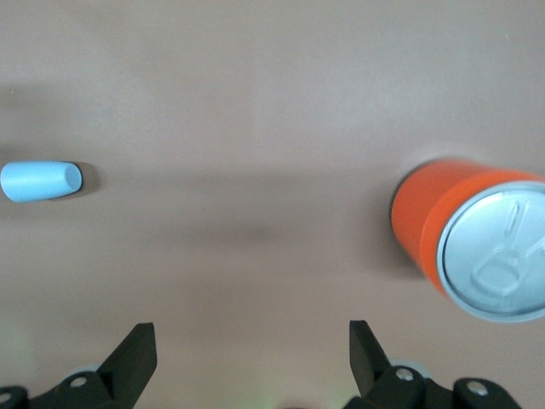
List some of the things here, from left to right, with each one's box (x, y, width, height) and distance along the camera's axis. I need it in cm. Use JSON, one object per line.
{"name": "light blue cylinder", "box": [0, 161, 83, 42], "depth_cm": 57.1}
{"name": "orange can", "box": [391, 159, 154, 163], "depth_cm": 36.8}

